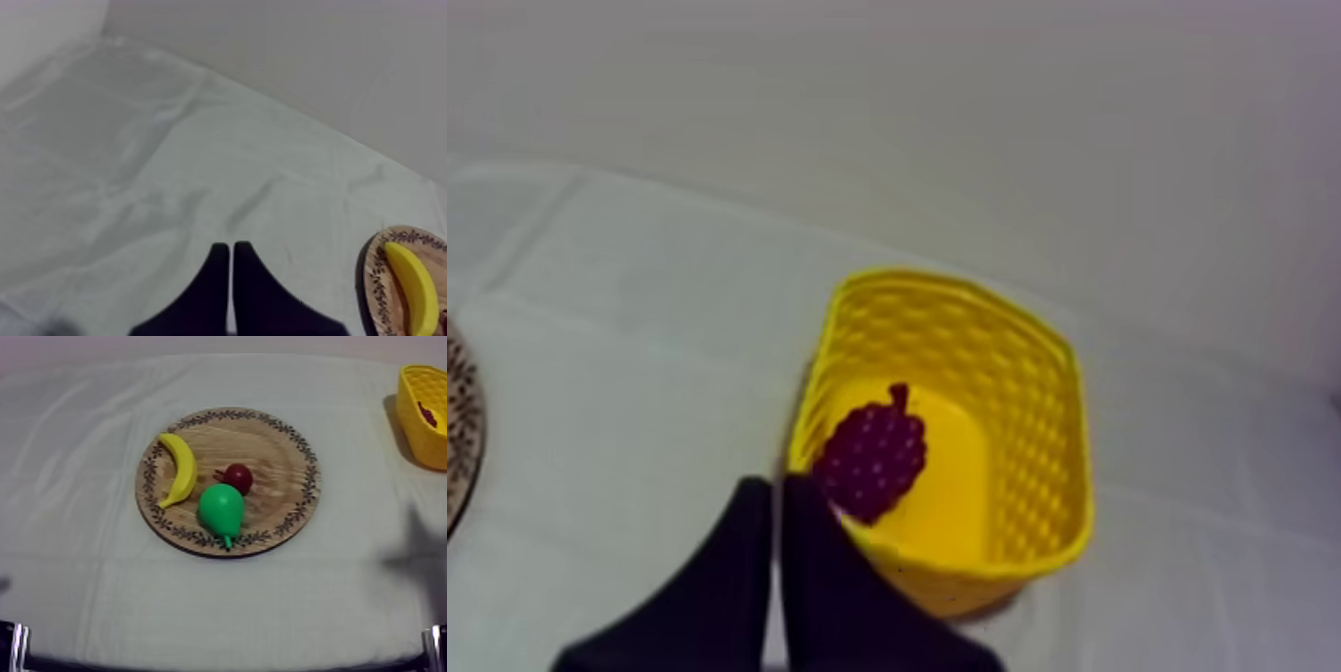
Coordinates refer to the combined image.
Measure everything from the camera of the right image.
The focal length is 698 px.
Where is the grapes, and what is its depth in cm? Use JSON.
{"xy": [872, 456], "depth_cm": 42.4}
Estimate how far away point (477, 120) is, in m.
0.61
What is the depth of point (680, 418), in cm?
46.6
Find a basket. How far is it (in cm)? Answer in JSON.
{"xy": [944, 287], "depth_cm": 47.0}
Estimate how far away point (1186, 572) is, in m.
0.47
